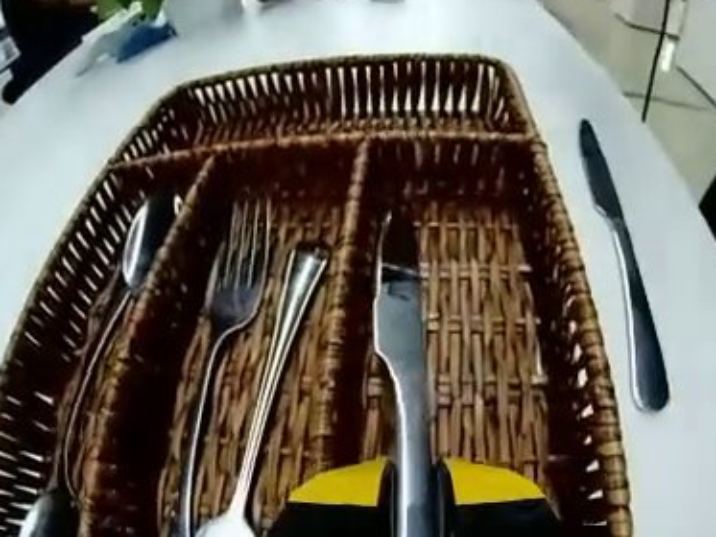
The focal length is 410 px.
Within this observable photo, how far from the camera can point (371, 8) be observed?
1.601ft

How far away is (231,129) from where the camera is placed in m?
0.30

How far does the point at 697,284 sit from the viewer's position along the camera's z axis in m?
0.17

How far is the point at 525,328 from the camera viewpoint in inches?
6.56

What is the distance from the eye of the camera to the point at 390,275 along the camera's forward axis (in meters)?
0.17

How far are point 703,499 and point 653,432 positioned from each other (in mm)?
43

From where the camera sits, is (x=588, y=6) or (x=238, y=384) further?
(x=588, y=6)

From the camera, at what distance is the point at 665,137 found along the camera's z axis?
4.605 feet

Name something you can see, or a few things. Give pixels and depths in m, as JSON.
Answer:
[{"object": "knife", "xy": [404, 396], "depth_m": 0.134}, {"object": "wicker tray", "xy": [323, 89], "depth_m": 0.268}]

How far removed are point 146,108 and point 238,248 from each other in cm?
30.1

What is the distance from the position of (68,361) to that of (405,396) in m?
0.19

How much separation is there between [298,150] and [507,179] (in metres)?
0.11

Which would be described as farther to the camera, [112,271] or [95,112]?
[95,112]

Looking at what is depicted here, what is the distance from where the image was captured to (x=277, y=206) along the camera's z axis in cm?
22.6

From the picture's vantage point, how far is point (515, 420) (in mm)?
143

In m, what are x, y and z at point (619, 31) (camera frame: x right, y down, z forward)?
(1.909, -1.858, 2.217)

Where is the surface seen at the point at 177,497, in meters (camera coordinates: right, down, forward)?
(-0.077, 0.092, 0.136)

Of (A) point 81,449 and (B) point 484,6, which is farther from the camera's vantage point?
(B) point 484,6
